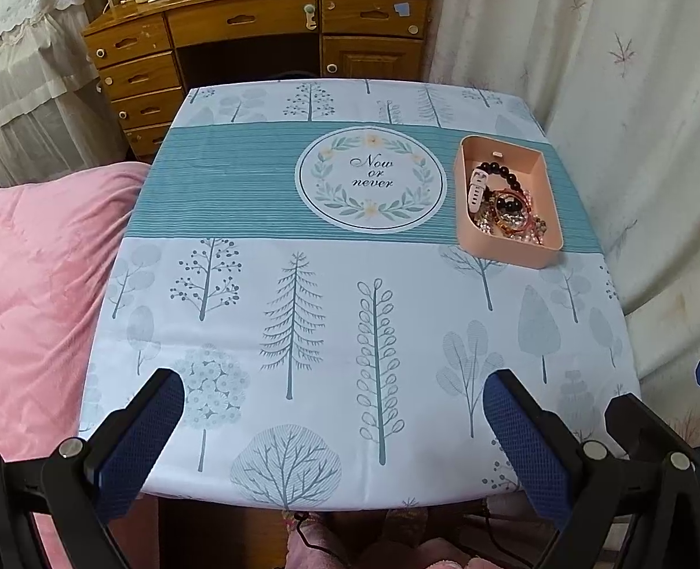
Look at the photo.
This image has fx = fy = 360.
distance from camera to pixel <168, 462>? 28.5 cm
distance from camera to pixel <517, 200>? 42.8 cm
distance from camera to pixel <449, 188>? 46.2 cm
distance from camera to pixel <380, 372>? 34.2 cm
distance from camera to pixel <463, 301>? 38.2 cm
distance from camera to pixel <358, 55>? 100.8 cm
